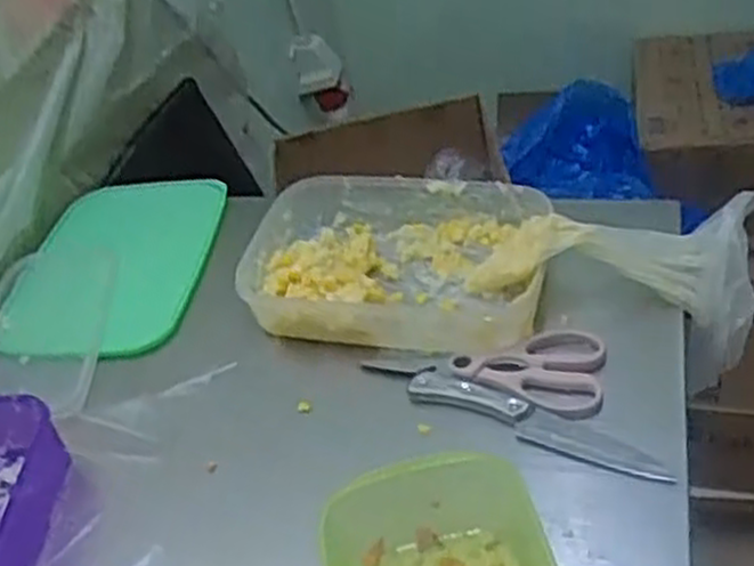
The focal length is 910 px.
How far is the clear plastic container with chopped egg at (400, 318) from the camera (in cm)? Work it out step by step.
Opposite edges: (245, 252), (545, 274)
Real span ≈ 25.7 cm
Span in pixels = √((545 - 245)² + (274 - 252)²) = 301 px
Distance = focal length × real span / span in pixels = 910 × 25.7 / 301 = 77.7 cm
